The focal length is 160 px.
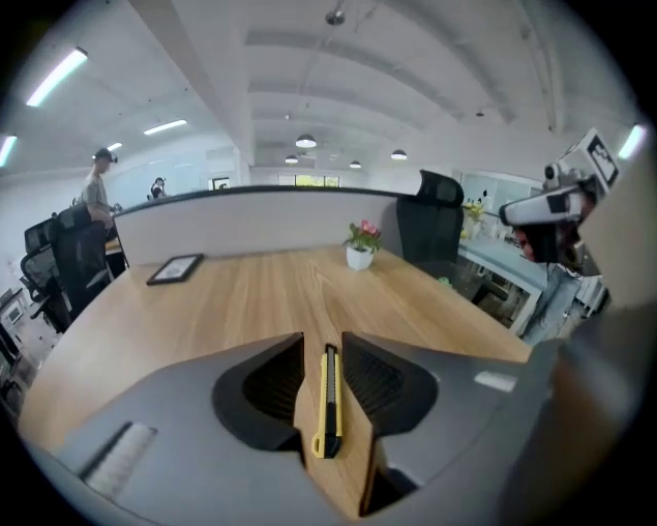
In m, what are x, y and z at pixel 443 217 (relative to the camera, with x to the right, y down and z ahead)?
(0.645, -0.250, 0.745)

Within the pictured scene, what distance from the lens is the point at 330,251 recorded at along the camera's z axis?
663mm

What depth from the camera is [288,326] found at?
29.7cm

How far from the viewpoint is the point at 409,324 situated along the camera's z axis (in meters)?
0.308

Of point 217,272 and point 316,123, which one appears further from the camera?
point 316,123

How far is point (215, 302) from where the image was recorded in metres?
0.333

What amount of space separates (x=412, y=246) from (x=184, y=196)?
3.412ft

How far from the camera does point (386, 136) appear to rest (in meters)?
4.427

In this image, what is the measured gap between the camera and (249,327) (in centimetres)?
28.4

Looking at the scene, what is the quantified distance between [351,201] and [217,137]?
17.069 feet

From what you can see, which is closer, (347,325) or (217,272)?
(347,325)

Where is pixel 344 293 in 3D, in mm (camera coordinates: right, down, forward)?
(41, 80, 404)

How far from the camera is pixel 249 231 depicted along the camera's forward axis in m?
0.572

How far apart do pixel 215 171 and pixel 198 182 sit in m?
0.620

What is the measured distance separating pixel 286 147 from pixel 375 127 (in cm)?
312.1

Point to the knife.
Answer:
(326,402)

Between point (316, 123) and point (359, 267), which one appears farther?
point (316, 123)

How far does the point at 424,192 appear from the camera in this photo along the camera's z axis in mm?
658
